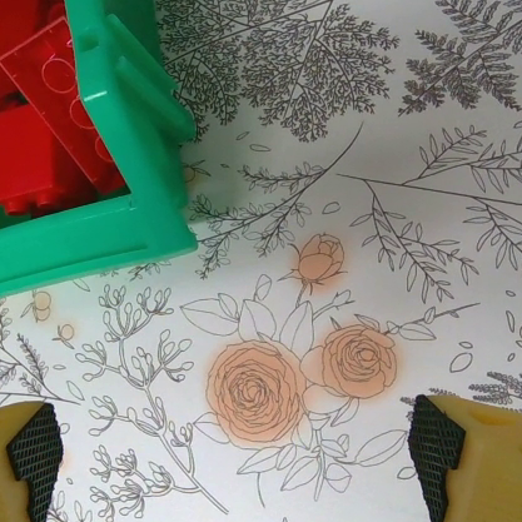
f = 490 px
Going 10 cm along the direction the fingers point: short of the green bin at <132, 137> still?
No
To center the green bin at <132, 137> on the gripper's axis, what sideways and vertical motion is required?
2.9 cm left and 3.7 cm up
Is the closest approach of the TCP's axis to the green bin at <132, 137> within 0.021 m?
No
